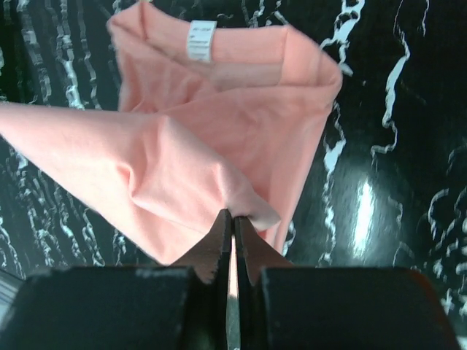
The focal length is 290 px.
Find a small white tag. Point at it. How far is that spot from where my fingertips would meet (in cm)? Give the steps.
Where the fingertips would meet: at (233, 215), depth ≈ 14.9 cm
Small white tag: at (201, 29), depth ≈ 24.9 cm
Ahead = object depth - fingertip depth = 24.9 - 14.9 = 10.0 cm
Right of the fingertips ≈ -2.9 cm
Down from the fingertips ≈ -15.0 cm
Distance = √(ahead² + right² + down²) = √(10.0² + (-2.9)² + (-15.0)²) = 18.3 cm
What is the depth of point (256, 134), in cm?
25.1
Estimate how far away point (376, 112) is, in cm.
21.7
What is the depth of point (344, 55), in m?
0.21
